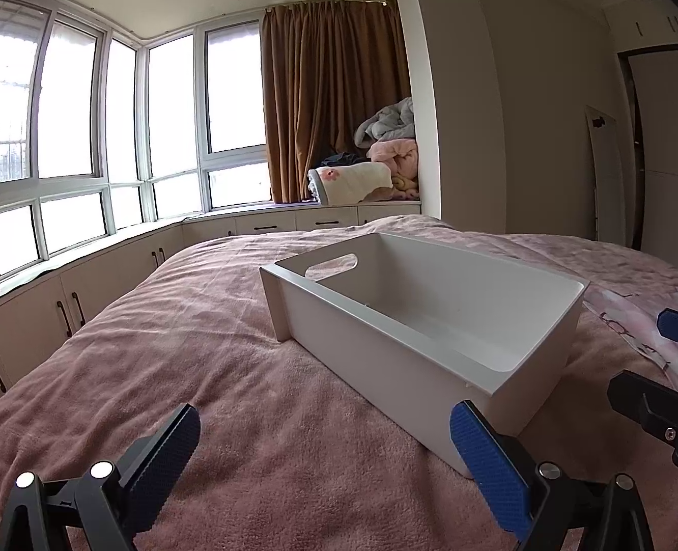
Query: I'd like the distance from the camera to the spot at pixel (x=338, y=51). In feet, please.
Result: 6 feet
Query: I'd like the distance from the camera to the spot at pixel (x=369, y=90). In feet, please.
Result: 7 feet
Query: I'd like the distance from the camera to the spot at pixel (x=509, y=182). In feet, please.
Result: 5 feet
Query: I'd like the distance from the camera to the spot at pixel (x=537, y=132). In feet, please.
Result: 5 feet
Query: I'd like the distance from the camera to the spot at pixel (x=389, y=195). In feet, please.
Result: 6 feet
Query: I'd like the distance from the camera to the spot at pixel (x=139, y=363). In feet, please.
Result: 1 foot
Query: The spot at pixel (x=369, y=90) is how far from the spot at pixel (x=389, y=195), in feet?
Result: 3 feet
